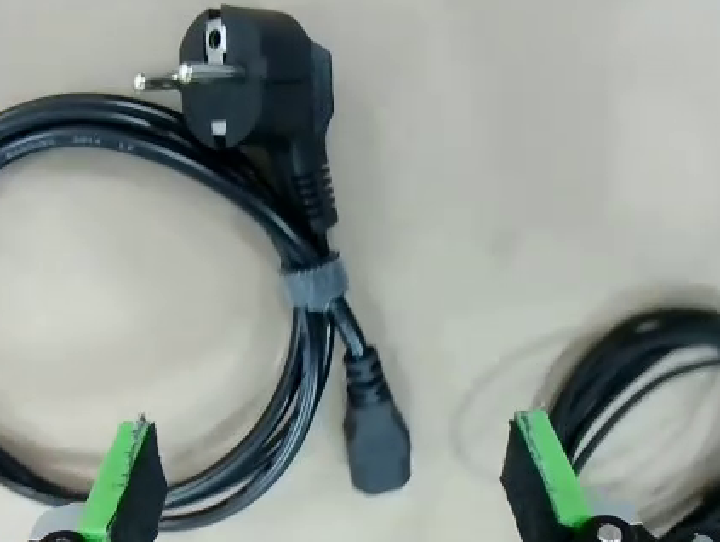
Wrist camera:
1. How far off is the point at (38, 491) from the point at (19, 375)? Give it in centimeters. Answer in a sentence.
The point at (19, 375) and the point at (38, 491) are 4.6 centimeters apart.
2. Hey, which is nearer the camera, the point at (38, 491) or the point at (537, 430)? Answer in a sentence.
Looking at the point at (38, 491) and the point at (537, 430), the camera sits closer to the point at (537, 430).
3. What's the range from the camera to the point at (19, 375)? Give it in centimeters. Tell me briefly.
The camera depth at the point at (19, 375) is 18.8 centimeters.
4. What is the distance between the camera and the point at (53, 304)? Give it in centimeters. Answer in a sentence.
In camera coordinates, the point at (53, 304) has a depth of 18.3 centimeters.
5. Give the depth of the point at (249, 230) relative to the camera. Give it in centimeters. Answer in a sentence.
Along the camera's viewing axis, the point at (249, 230) is 18.9 centimeters out.
6. How much deeper does the point at (625, 208) sit in the image than the point at (94, 232)? Give it in centimeters. Answer in a sentence.
Behind the point at (94, 232), at a greater camera distance, sits the point at (625, 208), by 3.0 centimeters.
7. How much is the distance from the point at (537, 430) to the point at (625, 208)? Give it in centimeters. Answer in a sentence.
distance from the point at (537, 430) to the point at (625, 208) is roughly 11.4 centimeters
8. Let me check the distance from the point at (249, 230) to the point at (94, 232). Give it in centimeters. Answer in a sentence.
The distance of the point at (249, 230) from the point at (94, 232) is about 4.9 centimeters.
